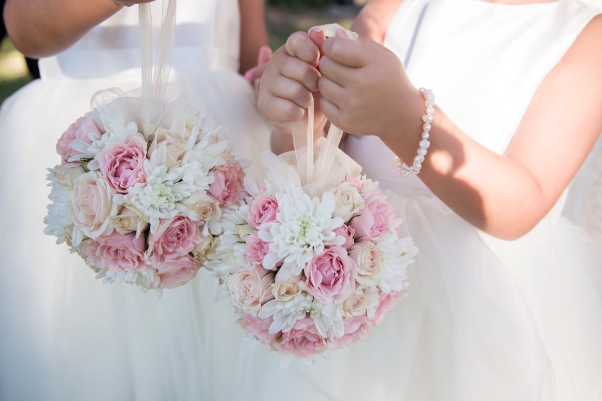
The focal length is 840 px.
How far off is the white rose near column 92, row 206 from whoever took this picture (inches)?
22.8 in
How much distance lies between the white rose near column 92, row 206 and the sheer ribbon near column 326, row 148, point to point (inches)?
6.6 in
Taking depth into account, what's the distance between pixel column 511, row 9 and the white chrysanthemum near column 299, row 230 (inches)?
12.7 in
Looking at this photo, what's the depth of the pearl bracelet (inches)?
23.8 in
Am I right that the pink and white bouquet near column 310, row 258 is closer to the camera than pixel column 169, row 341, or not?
Yes
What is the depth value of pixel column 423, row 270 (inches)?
26.7 in
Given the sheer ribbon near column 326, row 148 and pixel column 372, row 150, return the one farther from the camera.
Pixel column 372, row 150
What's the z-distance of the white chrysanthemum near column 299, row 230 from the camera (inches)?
21.7 in
